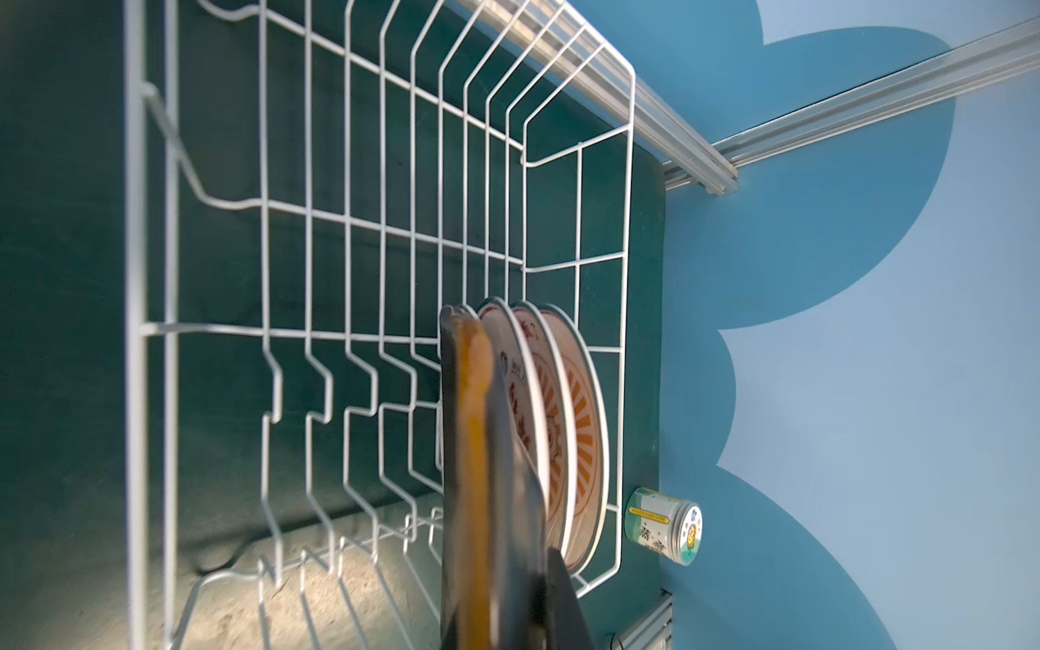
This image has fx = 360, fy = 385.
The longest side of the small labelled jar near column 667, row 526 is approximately 115 mm.
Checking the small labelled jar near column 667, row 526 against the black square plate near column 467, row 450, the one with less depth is the black square plate.
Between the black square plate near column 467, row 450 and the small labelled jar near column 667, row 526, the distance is 544 mm.
